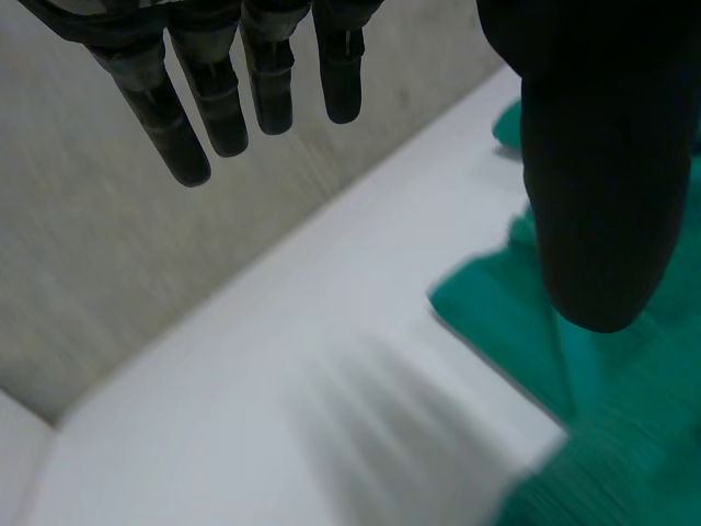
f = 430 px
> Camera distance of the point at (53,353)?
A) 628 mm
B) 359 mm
A)
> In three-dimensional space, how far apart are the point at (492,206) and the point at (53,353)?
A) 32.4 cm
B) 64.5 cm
B)
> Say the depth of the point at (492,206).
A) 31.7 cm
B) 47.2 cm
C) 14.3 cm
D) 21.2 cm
B)
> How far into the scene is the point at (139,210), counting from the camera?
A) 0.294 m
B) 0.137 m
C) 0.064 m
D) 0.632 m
D)
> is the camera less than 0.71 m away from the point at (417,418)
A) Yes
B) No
A)
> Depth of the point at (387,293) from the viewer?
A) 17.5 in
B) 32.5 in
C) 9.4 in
A)
